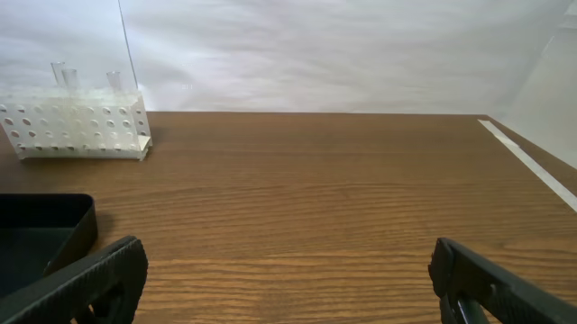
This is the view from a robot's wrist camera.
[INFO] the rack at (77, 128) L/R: left
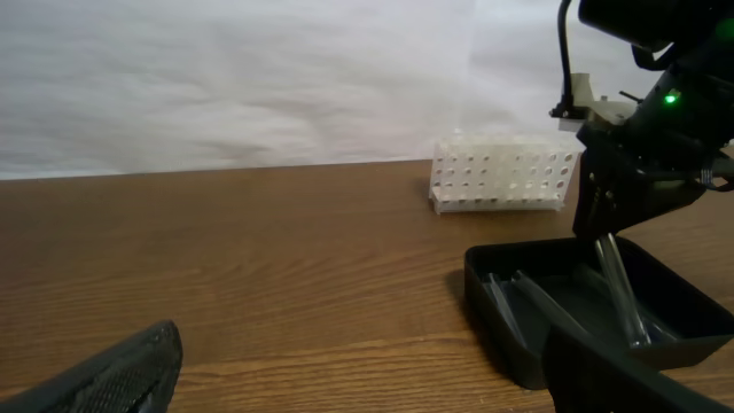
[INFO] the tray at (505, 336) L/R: right
